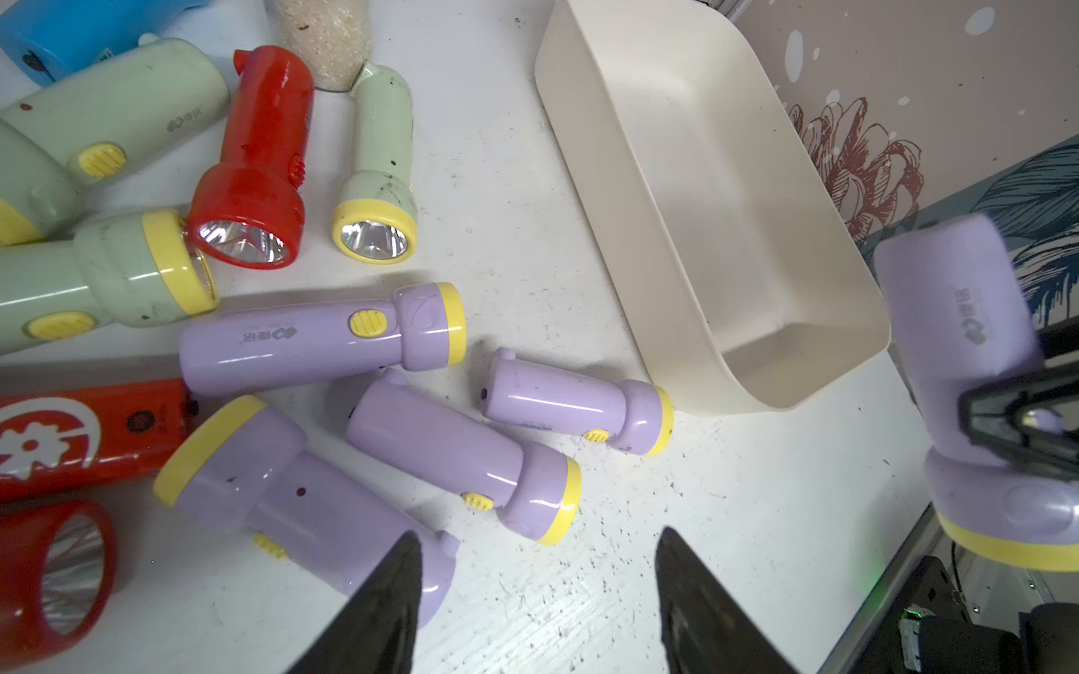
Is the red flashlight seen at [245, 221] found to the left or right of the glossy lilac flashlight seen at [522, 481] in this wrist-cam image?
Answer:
left
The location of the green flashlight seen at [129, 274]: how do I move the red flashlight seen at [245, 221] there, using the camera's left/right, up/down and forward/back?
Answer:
2.8 cm left, 2.6 cm down and 2.3 cm back
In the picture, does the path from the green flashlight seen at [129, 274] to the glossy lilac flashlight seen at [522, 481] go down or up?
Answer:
down
